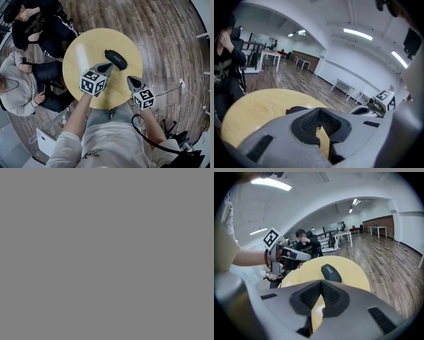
3D distance between the point at (343, 75) and the point at (297, 101): 3.22 meters.
3D distance between the point at (352, 70) and the point at (308, 39): 4.65 meters.
3D distance between the point at (296, 52) and the point at (355, 55): 5.71 meters.
farthest of the point at (352, 70) and the point at (308, 39): The point at (308, 39).
the point at (296, 52)/the point at (343, 75) closer to camera: The point at (343, 75).
distance camera to the point at (294, 99): 0.27 meters.
